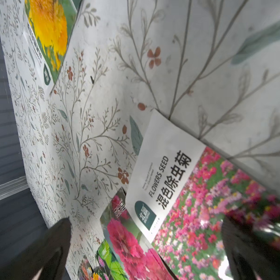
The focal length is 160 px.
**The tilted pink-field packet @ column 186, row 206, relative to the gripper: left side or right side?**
Hmm, right.

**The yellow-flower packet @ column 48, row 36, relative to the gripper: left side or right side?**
Hmm, left.

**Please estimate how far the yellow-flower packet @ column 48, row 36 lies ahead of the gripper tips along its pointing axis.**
Roughly 163 mm.

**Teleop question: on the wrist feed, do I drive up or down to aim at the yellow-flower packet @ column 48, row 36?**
Head up to aim at the yellow-flower packet @ column 48, row 36.

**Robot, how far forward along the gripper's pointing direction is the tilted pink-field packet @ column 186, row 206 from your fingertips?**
About 19 mm along the axis.

